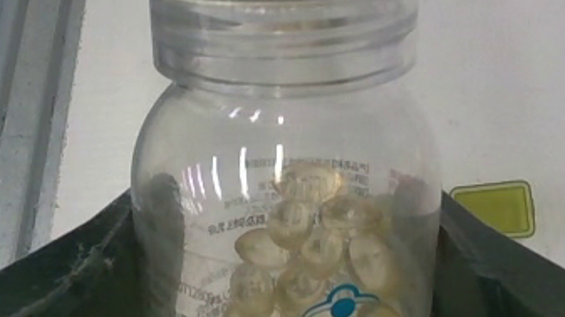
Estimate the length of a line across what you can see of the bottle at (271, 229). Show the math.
Physical size: about 4.6 cm
Edges: (138, 229), (436, 229)
Apparent size = 436 - 138 = 298 px
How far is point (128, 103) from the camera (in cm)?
38.9
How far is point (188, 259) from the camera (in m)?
0.09
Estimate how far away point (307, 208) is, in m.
0.08
